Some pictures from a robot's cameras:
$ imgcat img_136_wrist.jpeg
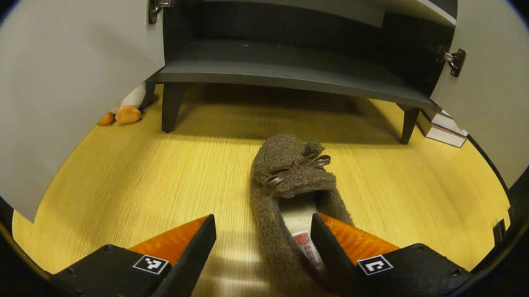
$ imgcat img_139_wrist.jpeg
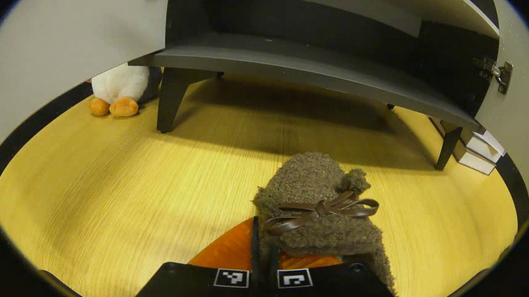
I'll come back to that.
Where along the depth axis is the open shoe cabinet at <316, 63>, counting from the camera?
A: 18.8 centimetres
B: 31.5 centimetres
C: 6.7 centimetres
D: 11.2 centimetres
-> A
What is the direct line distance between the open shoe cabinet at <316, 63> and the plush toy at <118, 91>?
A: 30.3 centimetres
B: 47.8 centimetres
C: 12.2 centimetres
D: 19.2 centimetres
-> A
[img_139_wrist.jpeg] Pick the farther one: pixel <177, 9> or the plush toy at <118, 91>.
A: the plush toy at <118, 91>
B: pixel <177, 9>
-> A
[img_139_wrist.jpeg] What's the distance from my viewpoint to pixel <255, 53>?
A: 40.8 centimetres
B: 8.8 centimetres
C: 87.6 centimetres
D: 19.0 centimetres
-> D
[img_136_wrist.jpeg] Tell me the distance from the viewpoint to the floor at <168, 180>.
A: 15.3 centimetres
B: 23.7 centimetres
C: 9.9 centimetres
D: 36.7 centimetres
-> B
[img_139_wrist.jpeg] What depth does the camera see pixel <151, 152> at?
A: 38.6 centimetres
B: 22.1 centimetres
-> B
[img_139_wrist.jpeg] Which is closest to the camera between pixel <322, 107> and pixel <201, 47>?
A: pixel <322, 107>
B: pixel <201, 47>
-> B
